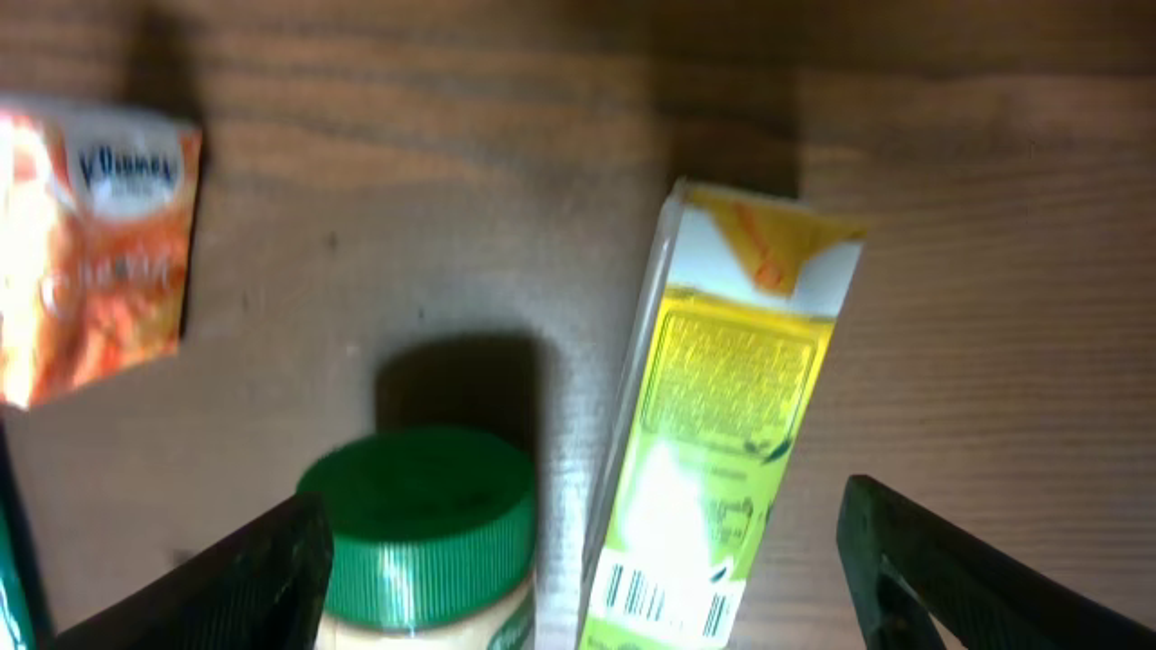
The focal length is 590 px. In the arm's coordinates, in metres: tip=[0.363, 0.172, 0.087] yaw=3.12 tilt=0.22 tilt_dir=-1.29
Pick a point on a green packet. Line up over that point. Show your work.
Green packet: pixel (752, 260)
Going straight down, the gripper lands at: (594, 366)
Gap right in the picture ≈ 0.034 m
Gap up in the picture ≈ 0.041 m
Picture right, in the arm's axes = (cos(yaw), sin(yaw)) = (cos(3.12), sin(3.12)) = (-1.000, 0.022)
Picture up, in the arm's axes = (-sin(yaw), cos(yaw)) = (-0.022, -1.000)
Move = gap right × picture right + gap up × picture up = 0.034 × (-1.000, 0.022) + 0.041 × (-0.022, -1.000) = (-0.035, -0.040) m
Goal = tip + move = (0.363, 0.172) + (-0.035, -0.040) = (0.328, 0.132) m
Distance to move = √((-0.035)² + (-0.040)²) = 0.053 m
Lined up already (within 0.02 m)? 0.053 ≥ 0.02, so no
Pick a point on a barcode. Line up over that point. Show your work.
Barcode: pixel (676, 611)
Going straight down, the gripper lands at: (594, 366)
Gap right in the picture ≈ 0.023 m
Gap up in the picture ≈ -0.046 m
Picture right, in the arm's axes = (cos(yaw), sin(yaw)) = (cos(3.12), sin(3.12)) = (-1.000, 0.022)
Picture up, in the arm's axes = (-sin(yaw), cos(yaw)) = (-0.022, -1.000)
Move = gap right × picture right + gap up × picture up = 0.023 × (-1.000, 0.022) + (-0.046) × (-0.022, -1.000) = (-0.022, 0.047) m
Goal = tip + move = (0.363, 0.172) + (-0.022, 0.047) = (0.341, 0.219) m
Distance to move = √((-0.022)² + 0.047²) = 0.052 m
Lined up already (within 0.02 m)? 0.052 ≥ 0.02, so no
